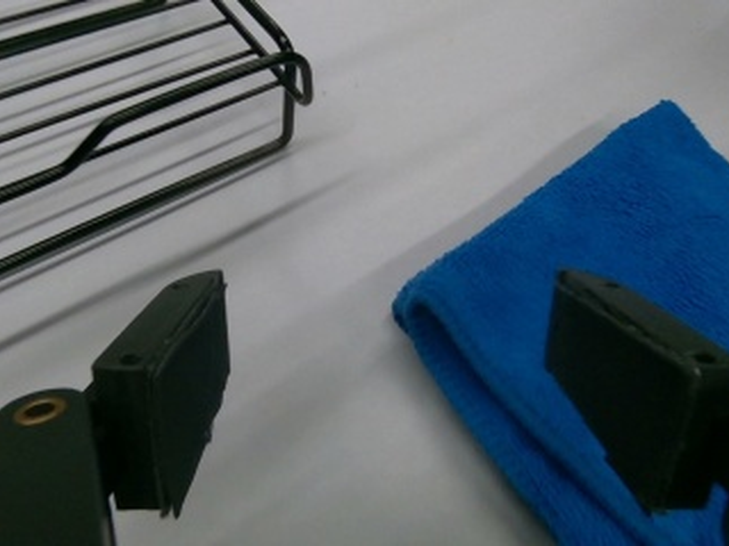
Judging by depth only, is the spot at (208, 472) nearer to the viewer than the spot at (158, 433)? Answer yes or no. no
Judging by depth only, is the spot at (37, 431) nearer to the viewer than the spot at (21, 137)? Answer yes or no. yes
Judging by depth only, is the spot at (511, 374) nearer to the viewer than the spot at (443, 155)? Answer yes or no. yes
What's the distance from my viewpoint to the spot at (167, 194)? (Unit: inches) 6.8 in
